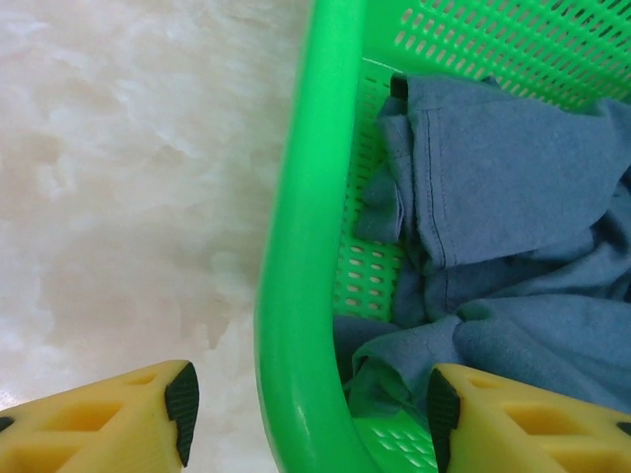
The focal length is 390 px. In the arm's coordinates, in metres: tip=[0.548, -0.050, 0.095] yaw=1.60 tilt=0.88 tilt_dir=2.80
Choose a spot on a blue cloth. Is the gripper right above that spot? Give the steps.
Blue cloth: at (500, 189)
Spot straight below the gripper: (238, 379)
Gap right in the image ≈ 0.097 m
Gap up in the image ≈ 0.079 m
Image right, in the arm's axes = (cos(yaw), sin(yaw)) = (cos(1.60), sin(1.60)) = (-0.029, 1.000)
Image up, in the arm's axes = (-sin(yaw), cos(yaw)) = (-1.000, -0.029)
Move = gap right · image right + gap up · image up = 0.097 · (-0.029, 1.000) + 0.079 · (-1.000, -0.029) = (-0.082, 0.095) m
Target = tip + move = (0.548, -0.050) + (-0.082, 0.095) = (0.466, 0.045) m
Length of the move = √((-0.082)² + 0.095²) = 0.125 m
Lined up (within 0.02 m)? 0.125 ≥ 0.02, so no
